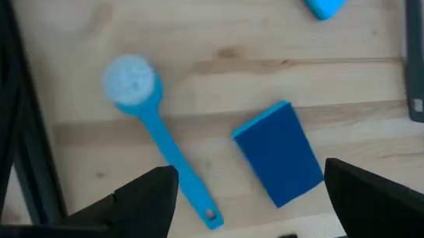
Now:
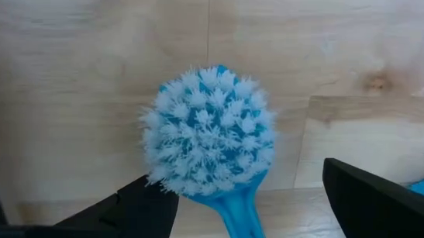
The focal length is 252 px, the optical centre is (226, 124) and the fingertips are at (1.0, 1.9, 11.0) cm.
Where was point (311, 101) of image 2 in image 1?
[195, 64]
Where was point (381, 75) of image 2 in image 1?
[227, 50]
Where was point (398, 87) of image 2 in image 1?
[239, 56]
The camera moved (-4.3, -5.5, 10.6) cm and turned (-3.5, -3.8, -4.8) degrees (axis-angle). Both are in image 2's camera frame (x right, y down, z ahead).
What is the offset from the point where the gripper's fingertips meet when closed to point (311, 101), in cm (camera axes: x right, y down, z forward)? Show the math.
In image 1: (195, 64)
Lens distortion: small
With the camera's turn undone = (195, 64) rotated by (3.5, 3.8, 4.8) degrees = (217, 46)
Parallax in x = 217 - 311 = -94 px
Pixels from centre = 217 - 226 = -9 px
Depth = (focal length * move right - pixels from centre * move ahead) / parallax = (252 * (-4.3) - (-9) * 10.6) / (-94) = (-1083.6 - (-95.4)) / (-94) = -988.2 / (-94) = 10.5 cm
Right of the camera = (x - centre x) * depth / focal length = (311 - 226) * 10.5 / 252 = 3.5 cm
Down from the camera = (y - centre y) * depth / focal length = (101 - 124) * 10.5 / 252 = -1.0 cm
From the fingertips = (right, down, depth) - fingertips = (3.5, -1.0, 10.5) - (1.0, 1.9, 11.0) = (2.5, -2.9, -0.5) cm
Is that point where the fingertips would close? no
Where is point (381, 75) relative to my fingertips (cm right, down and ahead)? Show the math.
In image 1: (227, 50)
Lens distortion: small
With the camera's turn undone = (227, 50) rotated by (3.5, 3.8, 4.8) degrees = (251, 34)
Parallax in x = 251 - 381 = -130 px
Pixels from centre = 251 - 226 = 25 px
Depth = (focal length * move right - pixels from centre * move ahead) / parallax = (252 * (-4.3) - 25 * 10.6) / (-130) = (-1083.6 - 265) / (-130) = -1348.6 / (-130) = 10.4 cm
Right of the camera = (x - centre x) * depth / focal length = (381 - 226) * 10.4 / 252 = 6.4 cm
Down from the camera = (y - centre y) * depth / focal length = (75 - 124) * 10.4 / 252 = -2.0 cm
From the fingertips = (right, down, depth) - fingertips = (6.4, -2.0, 10.4) - (1.0, 1.9, 11.0) = (5.4, -3.9, -0.6) cm
Is that point where the fingertips would close? no
